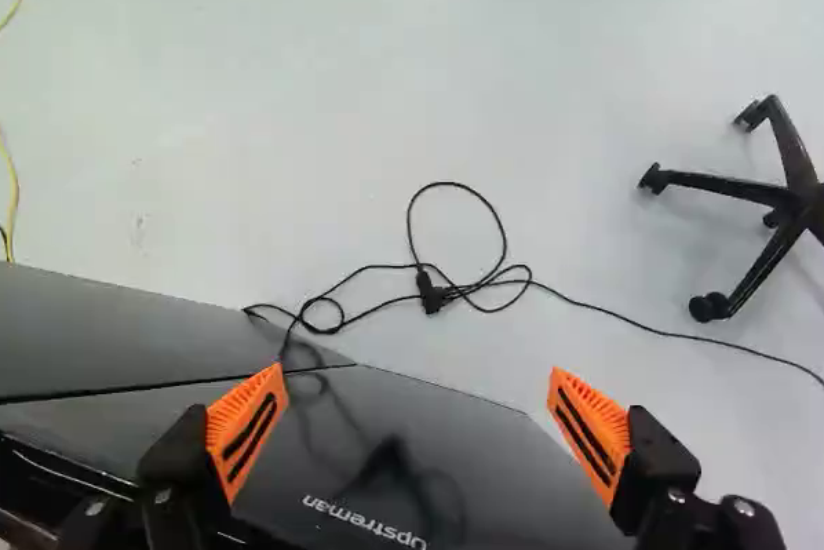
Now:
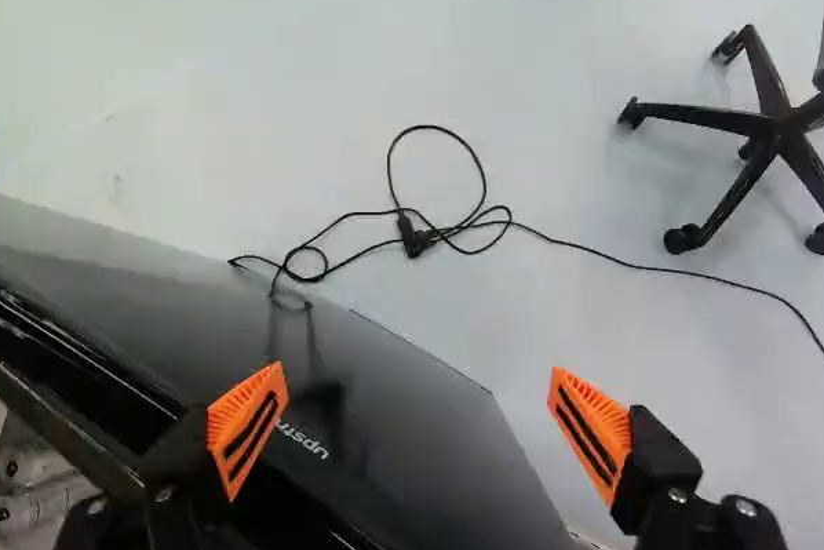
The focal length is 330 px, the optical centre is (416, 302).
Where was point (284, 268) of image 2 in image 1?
[300, 318]
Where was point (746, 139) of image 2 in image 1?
[772, 209]
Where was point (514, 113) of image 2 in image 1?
[535, 174]
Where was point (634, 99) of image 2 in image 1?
[656, 165]
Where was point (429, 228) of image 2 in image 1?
[448, 284]
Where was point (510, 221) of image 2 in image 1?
[530, 280]
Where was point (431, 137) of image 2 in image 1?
[453, 193]
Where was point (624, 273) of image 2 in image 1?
[648, 338]
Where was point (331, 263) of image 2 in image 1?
[347, 316]
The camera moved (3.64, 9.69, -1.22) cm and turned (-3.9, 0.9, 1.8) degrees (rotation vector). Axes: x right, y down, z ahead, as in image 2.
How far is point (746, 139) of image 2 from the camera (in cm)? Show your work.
Same point in image 1: (772, 209)
Lens distortion: too large to triangulate
Depth ≈ 88.2 cm
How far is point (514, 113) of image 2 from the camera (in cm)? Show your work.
Same point in image 1: (535, 174)
Lens distortion: small
Without the rotation = (535, 174) rotated by (3.9, -0.9, -1.8) degrees = (528, 144)
Shift in y = 144 - 113 = 31 px
Pixels from centre = 144 - 302 = -158 px
Depth = (focal length × move down - pixels from centre × move ahead) / shift = (330 × 9.69 - (-158) × (-1.22)) / 31 = (3197.7 - 192.76) / 31 = 3004.94 / 31 = 96.9 cm
